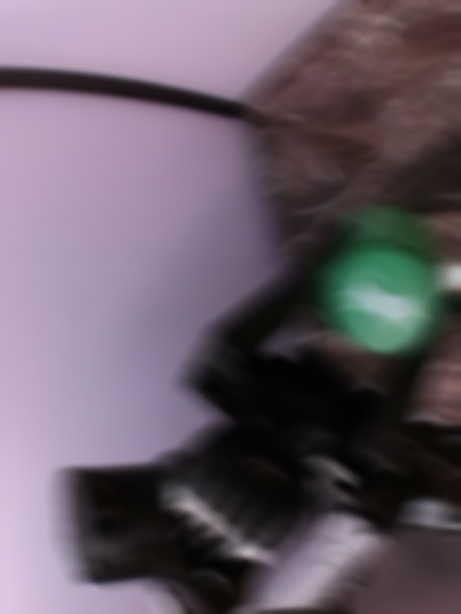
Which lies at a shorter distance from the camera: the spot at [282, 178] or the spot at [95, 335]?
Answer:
spot at [95, 335]
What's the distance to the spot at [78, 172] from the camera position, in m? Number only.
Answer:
0.516
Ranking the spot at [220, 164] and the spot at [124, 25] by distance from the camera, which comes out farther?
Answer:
spot at [220, 164]
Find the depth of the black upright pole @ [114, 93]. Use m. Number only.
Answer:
0.582
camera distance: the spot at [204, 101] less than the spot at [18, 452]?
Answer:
no
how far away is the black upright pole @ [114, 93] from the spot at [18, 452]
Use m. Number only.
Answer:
0.629
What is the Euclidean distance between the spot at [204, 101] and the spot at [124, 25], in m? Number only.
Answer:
0.253
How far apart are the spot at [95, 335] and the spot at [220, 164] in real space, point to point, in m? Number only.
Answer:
0.418
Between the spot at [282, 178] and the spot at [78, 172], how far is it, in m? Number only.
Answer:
0.363
